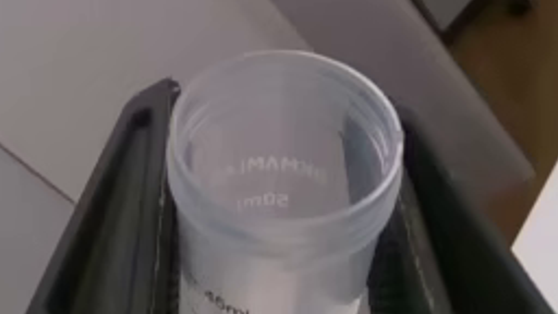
**Is pixel x=22, y=57 set back farther from the camera than pixel x=336, y=280?
A) No
B) Yes**
B

**Depth to pixel x=182, y=70, please.
A) 34.5 inches
B) 126.4 inches
C) 66.1 inches
D) 241.9 inches**
A

**what's the real distance pixel x=253, y=140 to pixel x=22, y=57
A) 32.4 inches
B) 68.5 inches**
A

**camera to pixel x=539, y=134 distance pls
A) 56.9 inches
B) 115.2 inches**
A

**Camera distance of pixel x=253, y=140?
A) 7.6 inches
B) 4.4 inches**
B

